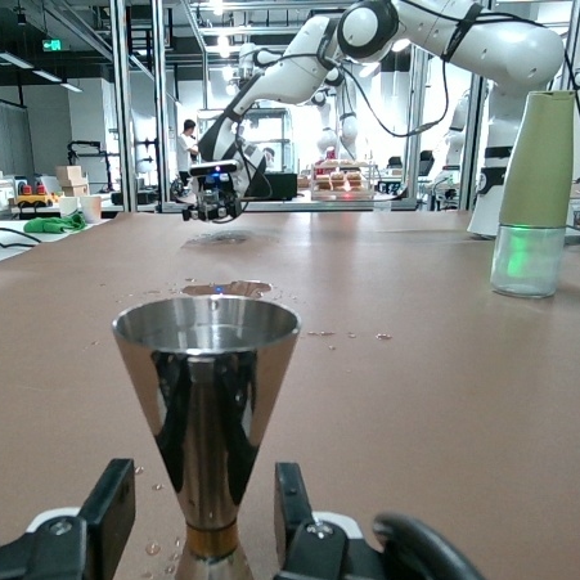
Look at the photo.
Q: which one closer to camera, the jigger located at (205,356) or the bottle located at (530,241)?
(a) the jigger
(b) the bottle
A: a
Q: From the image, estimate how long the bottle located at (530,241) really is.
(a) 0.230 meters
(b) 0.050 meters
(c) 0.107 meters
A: a
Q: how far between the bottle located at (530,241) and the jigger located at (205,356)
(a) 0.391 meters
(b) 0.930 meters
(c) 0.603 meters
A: c
